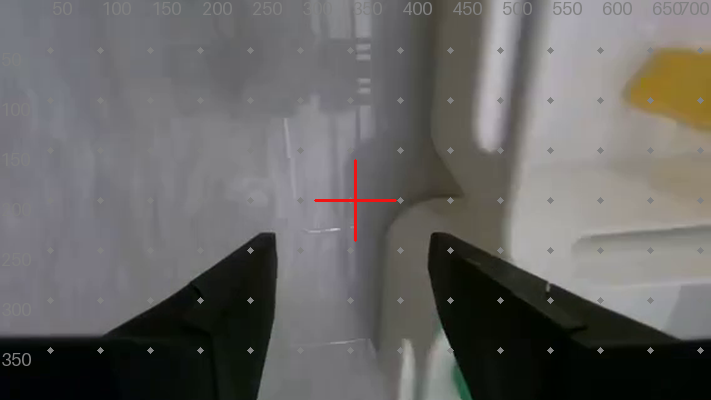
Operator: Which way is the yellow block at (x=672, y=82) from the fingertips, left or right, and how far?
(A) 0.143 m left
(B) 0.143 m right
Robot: (B) 0.143 m right
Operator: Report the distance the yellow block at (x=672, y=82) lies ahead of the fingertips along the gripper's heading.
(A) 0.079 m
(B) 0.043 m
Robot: (A) 0.079 m
